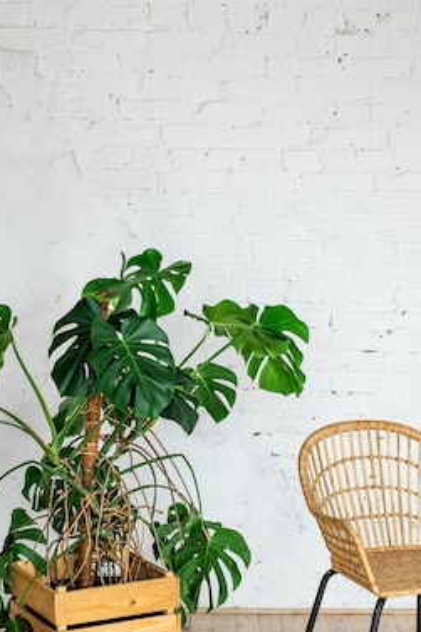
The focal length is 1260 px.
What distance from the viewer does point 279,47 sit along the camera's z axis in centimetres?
398

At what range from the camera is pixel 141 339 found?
3084 millimetres

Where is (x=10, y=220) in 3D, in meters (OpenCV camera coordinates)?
(-0.63, -0.30, 4.00)

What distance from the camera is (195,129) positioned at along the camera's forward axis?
3.99 metres

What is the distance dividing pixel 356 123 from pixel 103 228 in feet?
2.83

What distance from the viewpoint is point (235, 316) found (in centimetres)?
340

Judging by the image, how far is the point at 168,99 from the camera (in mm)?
3984

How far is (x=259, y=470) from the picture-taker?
13.3ft

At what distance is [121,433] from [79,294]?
2.41 feet

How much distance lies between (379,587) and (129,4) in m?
1.97

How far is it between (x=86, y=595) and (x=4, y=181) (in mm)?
1436

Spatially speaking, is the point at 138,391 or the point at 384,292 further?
the point at 384,292

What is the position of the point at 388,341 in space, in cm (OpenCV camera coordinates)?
(57, 8, 406)

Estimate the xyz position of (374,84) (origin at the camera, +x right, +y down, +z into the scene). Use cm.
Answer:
(51, -72, 400)

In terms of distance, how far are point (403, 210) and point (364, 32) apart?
56 cm

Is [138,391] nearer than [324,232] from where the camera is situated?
Yes

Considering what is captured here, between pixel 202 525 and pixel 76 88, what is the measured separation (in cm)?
148

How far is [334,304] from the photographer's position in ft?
13.3

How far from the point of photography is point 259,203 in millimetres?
4011

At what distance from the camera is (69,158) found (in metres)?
3.99

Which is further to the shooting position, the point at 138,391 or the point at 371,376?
the point at 371,376
